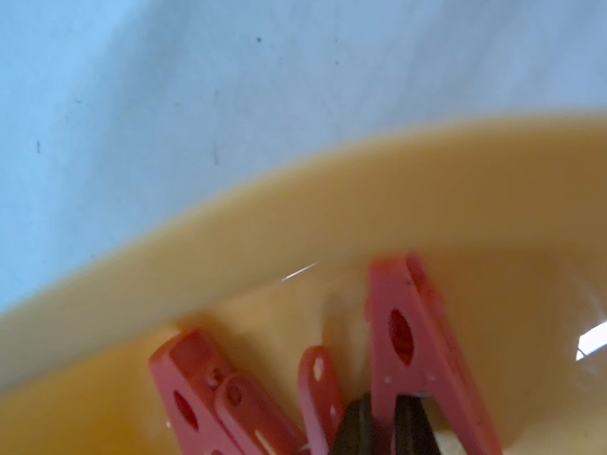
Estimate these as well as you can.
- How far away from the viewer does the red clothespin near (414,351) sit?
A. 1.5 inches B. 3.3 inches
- B. 3.3 inches
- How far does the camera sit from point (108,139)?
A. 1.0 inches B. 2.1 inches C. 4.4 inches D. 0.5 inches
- C. 4.4 inches
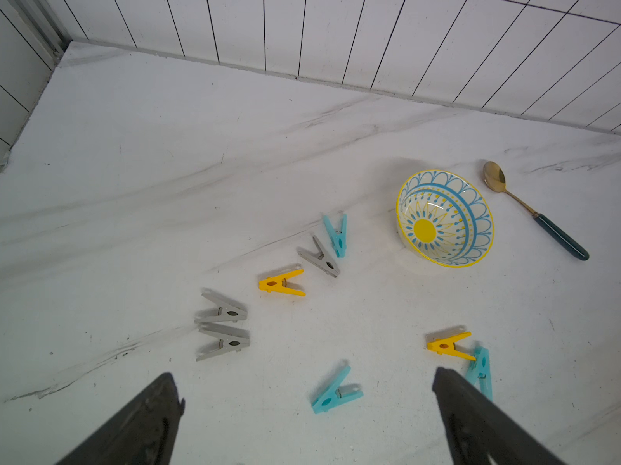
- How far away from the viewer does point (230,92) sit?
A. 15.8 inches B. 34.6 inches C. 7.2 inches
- A. 15.8 inches
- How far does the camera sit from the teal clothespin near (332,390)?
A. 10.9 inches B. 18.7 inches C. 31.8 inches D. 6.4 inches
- A. 10.9 inches
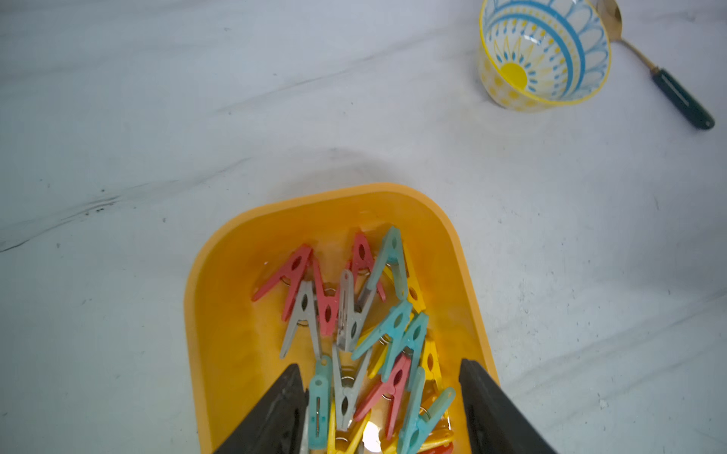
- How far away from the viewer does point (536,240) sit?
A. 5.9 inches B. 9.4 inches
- B. 9.4 inches
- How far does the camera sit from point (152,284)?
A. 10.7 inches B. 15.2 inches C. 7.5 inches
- C. 7.5 inches
